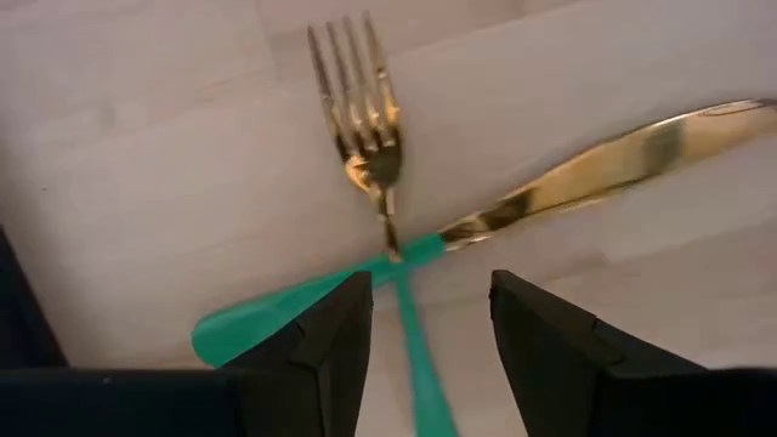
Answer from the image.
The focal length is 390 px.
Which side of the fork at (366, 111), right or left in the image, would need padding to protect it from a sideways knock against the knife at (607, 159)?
right

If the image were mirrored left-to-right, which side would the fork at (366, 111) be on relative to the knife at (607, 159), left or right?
right

